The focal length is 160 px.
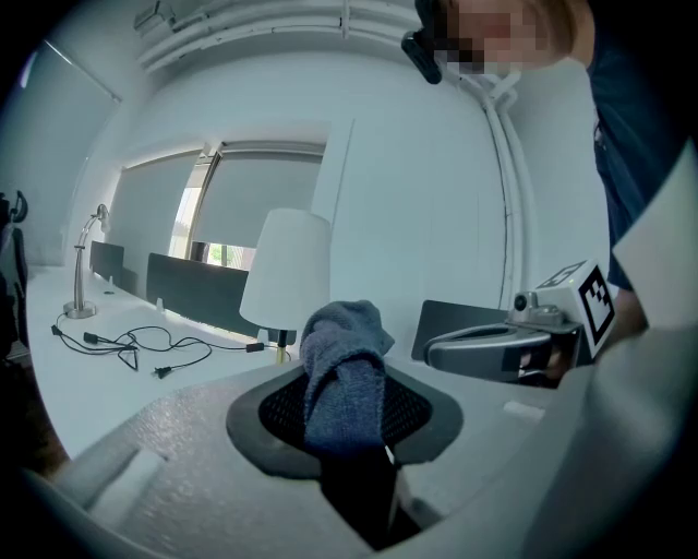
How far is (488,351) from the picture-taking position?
0.091 meters

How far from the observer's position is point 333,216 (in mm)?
639

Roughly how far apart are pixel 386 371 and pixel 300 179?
0.962 m

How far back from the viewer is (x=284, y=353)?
0.930ft

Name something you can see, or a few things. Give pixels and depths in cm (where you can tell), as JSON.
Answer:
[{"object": "lamp", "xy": [286, 268], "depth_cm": 22.0}, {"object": "cloth", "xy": [344, 366]}]

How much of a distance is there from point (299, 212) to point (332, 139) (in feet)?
2.244

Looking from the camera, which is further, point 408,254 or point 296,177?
point 296,177

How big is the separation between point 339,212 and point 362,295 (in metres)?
0.359

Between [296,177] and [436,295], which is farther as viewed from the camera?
[296,177]

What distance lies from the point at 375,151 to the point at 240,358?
1.001 metres

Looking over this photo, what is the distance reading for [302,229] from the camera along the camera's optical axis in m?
0.230

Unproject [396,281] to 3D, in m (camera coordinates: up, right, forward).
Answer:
(-0.014, 0.207, 0.687)

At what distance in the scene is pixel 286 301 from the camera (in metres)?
0.216

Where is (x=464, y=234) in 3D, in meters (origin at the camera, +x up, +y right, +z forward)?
(0.221, 0.588, 0.719)

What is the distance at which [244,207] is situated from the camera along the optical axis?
2.527ft

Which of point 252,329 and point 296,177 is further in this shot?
point 296,177

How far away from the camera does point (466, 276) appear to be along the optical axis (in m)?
0.723

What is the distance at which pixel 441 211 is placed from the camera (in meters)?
0.704
